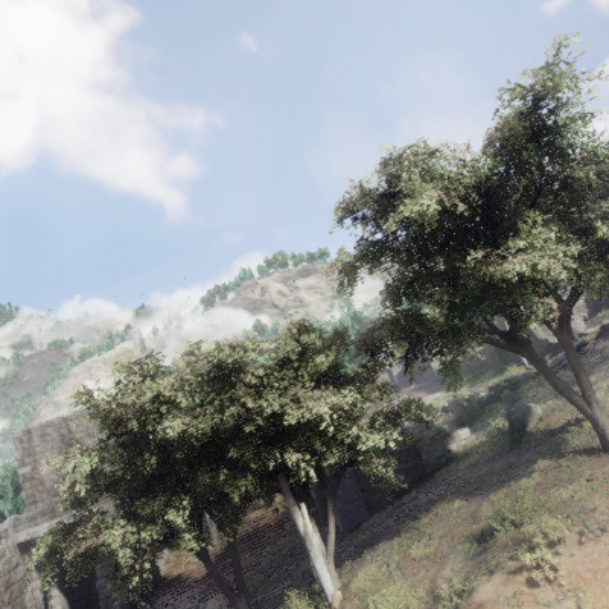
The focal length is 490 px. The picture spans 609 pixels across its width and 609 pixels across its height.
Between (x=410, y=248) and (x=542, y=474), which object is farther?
(x=410, y=248)

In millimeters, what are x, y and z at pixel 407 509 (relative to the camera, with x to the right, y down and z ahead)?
(3836, 7592, 19435)

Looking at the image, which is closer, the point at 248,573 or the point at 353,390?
the point at 353,390

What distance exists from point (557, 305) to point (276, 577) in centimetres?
1663

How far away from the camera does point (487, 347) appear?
43.7 m

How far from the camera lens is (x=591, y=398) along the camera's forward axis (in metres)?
16.0

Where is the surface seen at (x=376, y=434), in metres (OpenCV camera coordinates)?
(2.25, 4.01, 15.95)

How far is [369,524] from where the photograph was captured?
20.8 meters

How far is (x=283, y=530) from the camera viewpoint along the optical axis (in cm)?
2872

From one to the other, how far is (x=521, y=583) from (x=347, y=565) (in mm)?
7783

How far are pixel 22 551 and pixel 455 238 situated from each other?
23452mm

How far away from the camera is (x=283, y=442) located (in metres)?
15.6

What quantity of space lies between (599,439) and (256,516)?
73.0 ft

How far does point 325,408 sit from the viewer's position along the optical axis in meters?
14.4

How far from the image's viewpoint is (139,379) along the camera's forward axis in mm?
18474

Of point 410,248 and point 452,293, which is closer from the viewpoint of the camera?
point 452,293

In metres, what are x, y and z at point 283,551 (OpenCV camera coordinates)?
(-1.07, 12.06, 25.55)

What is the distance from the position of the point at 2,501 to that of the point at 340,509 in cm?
2705

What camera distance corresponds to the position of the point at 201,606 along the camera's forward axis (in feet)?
76.9

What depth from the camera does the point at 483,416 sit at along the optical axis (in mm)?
30103

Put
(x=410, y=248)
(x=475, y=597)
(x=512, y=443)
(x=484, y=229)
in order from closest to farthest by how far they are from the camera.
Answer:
(x=475, y=597)
(x=484, y=229)
(x=410, y=248)
(x=512, y=443)

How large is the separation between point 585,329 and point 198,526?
2871 centimetres

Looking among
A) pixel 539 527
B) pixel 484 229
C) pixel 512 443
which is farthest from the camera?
pixel 512 443
